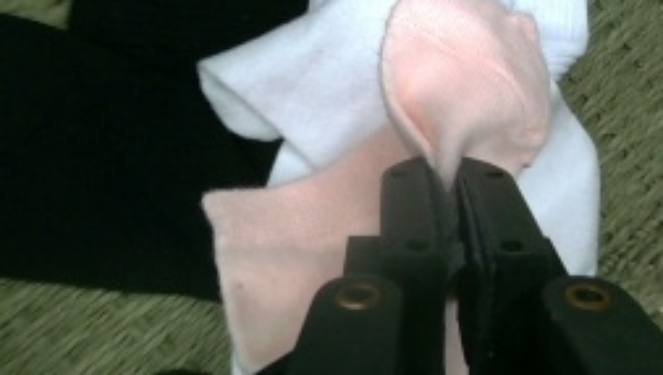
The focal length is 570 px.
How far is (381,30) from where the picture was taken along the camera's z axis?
17.3cm

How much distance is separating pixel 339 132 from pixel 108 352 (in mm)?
107

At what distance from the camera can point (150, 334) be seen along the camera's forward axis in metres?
0.199

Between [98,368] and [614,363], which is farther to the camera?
[98,368]

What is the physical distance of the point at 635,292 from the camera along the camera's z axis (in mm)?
182

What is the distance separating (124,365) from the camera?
0.650ft

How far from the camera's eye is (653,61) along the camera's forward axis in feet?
0.694

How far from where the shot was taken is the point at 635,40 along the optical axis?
21.1cm

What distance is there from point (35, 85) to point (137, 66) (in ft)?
0.103

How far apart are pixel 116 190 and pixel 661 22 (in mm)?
210

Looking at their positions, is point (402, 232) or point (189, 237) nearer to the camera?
point (402, 232)

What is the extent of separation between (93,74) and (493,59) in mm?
118

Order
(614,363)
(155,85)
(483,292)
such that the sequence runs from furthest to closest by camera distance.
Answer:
(155,85) > (483,292) > (614,363)

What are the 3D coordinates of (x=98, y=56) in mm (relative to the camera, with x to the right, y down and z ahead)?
(-69, -39, 176)

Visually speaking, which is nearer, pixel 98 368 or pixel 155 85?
pixel 155 85

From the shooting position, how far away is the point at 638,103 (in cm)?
21.1

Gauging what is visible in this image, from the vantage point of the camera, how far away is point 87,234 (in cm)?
18.9

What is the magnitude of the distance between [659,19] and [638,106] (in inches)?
1.42

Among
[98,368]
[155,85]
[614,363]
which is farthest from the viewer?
[98,368]

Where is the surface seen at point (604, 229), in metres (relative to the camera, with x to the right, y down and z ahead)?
(0.106, 0.016, 0.211)

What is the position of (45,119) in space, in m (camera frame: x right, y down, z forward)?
(-0.086, -0.021, 0.181)

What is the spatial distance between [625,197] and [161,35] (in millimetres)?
178

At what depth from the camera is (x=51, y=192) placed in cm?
18.6
